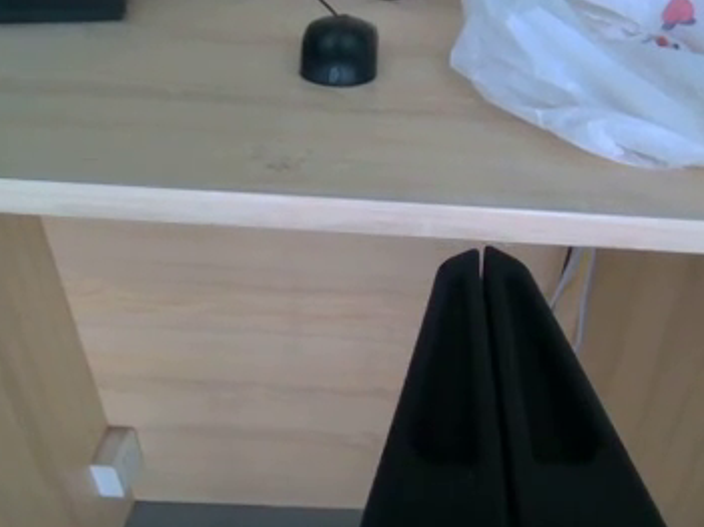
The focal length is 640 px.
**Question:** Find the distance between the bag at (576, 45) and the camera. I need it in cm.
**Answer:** 35.1 centimetres from the camera.

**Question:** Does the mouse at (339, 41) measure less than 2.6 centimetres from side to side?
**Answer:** no

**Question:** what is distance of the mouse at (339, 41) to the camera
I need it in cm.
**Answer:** I'd estimate 42.0 centimetres.

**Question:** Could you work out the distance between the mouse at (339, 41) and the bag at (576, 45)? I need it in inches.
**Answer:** roughly 6.2 inches

